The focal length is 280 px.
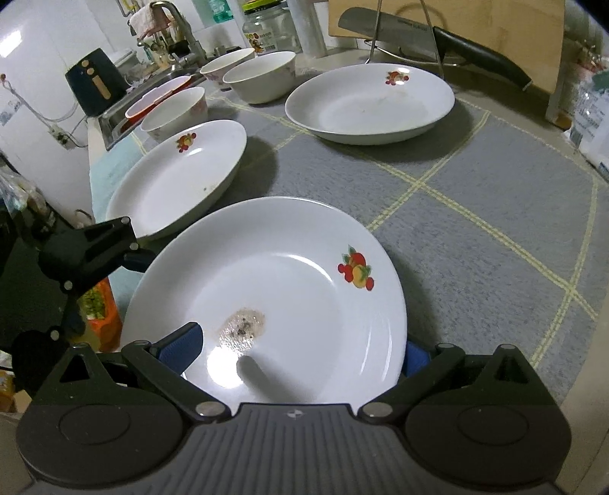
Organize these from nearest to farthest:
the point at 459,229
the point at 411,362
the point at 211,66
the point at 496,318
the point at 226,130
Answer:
the point at 411,362, the point at 496,318, the point at 459,229, the point at 226,130, the point at 211,66

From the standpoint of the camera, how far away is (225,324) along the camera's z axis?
0.588ft

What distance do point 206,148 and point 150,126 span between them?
13.9cm

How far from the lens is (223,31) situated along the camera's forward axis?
675mm

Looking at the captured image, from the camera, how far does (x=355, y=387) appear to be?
12.5 cm

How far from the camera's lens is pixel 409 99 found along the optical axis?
266mm

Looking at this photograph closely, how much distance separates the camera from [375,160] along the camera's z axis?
23.1 cm

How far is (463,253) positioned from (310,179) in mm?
139

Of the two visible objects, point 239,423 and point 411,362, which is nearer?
point 239,423

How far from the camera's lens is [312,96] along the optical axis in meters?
0.294

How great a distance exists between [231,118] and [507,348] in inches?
15.71

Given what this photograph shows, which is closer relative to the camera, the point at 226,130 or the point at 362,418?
the point at 362,418

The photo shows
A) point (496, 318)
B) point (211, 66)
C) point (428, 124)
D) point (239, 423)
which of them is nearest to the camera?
point (239, 423)

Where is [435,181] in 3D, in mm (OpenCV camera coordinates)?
(112, -63, 201)

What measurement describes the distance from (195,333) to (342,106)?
290 mm

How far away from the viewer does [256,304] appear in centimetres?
18.0

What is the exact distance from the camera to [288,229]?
0.188m

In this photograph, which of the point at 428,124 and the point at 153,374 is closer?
the point at 153,374

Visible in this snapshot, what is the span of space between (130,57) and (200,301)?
1.675 metres

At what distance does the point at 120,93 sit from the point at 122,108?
5.57 inches

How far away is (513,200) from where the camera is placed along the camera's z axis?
0.556 feet

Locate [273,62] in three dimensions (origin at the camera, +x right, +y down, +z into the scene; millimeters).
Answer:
(-33, -303, 358)

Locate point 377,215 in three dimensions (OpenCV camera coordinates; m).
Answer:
(0.060, -0.033, 0.199)
